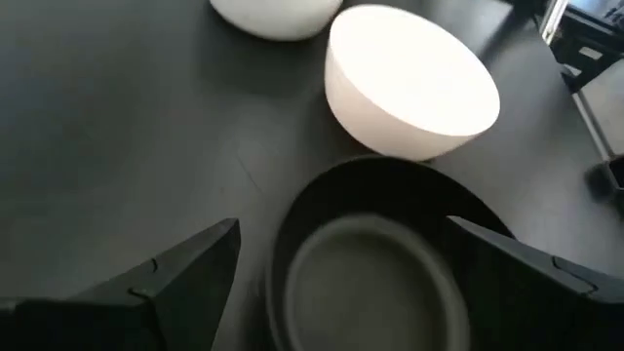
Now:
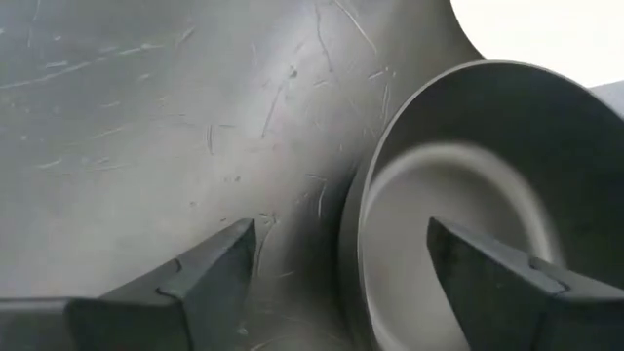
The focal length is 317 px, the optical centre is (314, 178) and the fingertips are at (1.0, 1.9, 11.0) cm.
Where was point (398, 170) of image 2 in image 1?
[319, 239]
